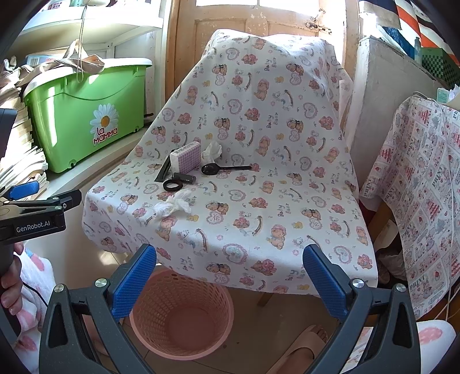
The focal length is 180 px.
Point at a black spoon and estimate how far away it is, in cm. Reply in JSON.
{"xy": [210, 169], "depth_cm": 38.2}
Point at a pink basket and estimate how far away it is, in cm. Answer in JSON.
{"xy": [181, 317], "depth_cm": 46.4}
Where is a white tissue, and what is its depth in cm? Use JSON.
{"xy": [176, 201], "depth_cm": 27.0}
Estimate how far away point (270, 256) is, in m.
0.217
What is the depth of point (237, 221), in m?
0.268
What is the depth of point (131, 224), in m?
0.267
